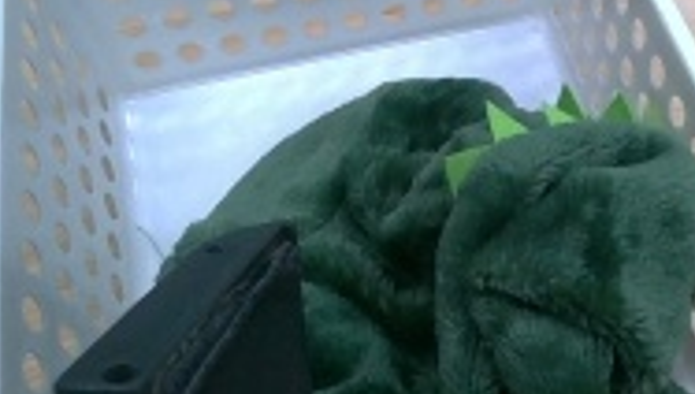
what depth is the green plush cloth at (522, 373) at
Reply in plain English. 144 mm from the camera.
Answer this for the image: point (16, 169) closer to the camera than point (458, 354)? no
